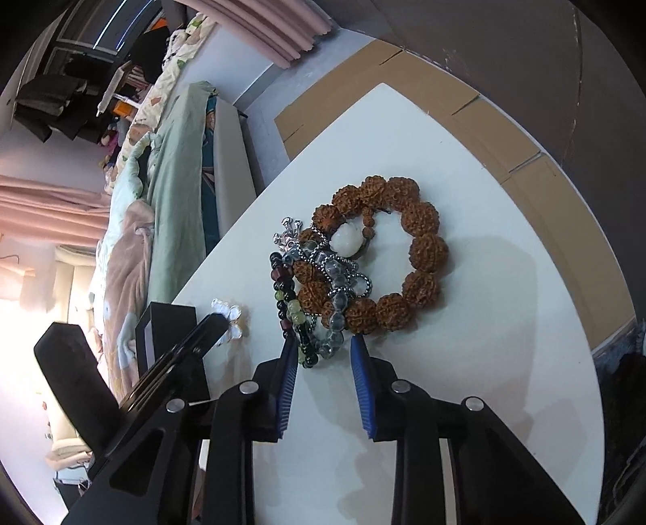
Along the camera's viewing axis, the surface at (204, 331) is 0.18 metres out.
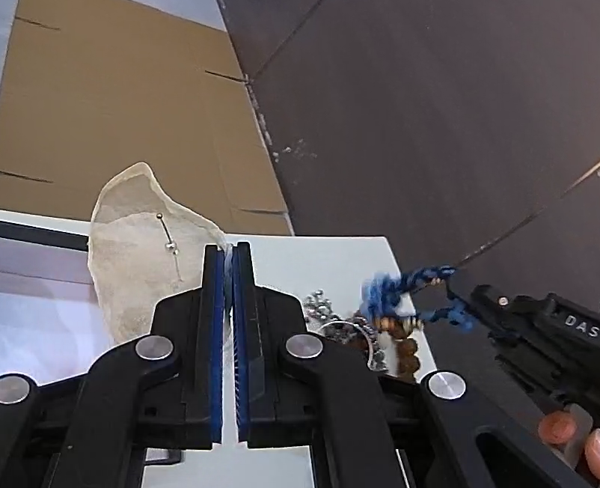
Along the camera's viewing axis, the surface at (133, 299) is 0.17 metres out.
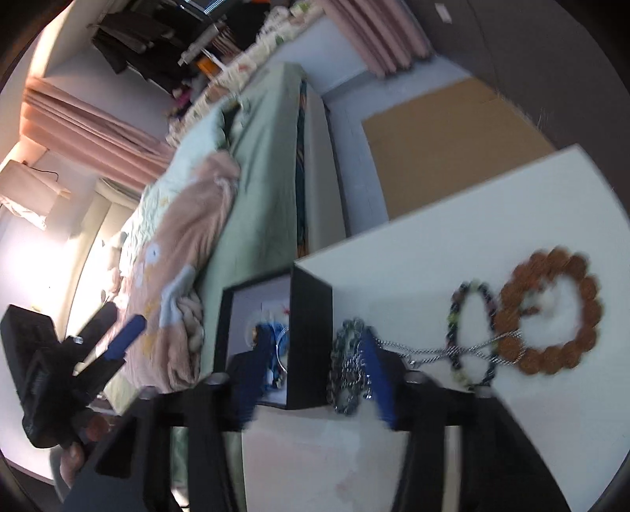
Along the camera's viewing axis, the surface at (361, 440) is 0.17 metres out.
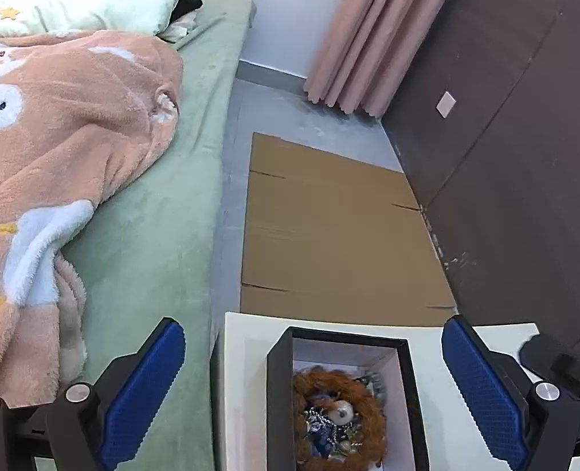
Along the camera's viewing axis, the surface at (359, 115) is 1.78 metres out.
